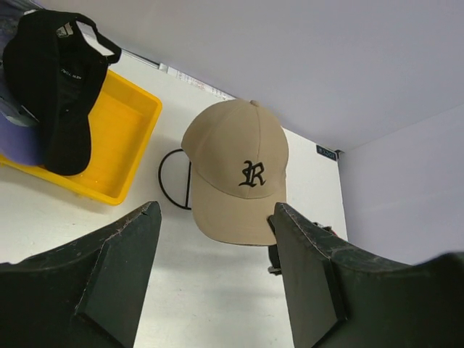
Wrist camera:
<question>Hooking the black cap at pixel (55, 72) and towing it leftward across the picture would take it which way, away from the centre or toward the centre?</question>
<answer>Away from the centre.</answer>
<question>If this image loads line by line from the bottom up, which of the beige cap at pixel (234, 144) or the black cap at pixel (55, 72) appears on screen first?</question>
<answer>The beige cap.</answer>
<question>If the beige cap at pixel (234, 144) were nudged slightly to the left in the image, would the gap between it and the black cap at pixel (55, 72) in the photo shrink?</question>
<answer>Yes.</answer>
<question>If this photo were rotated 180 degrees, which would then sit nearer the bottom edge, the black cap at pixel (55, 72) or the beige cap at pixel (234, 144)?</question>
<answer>The black cap.</answer>
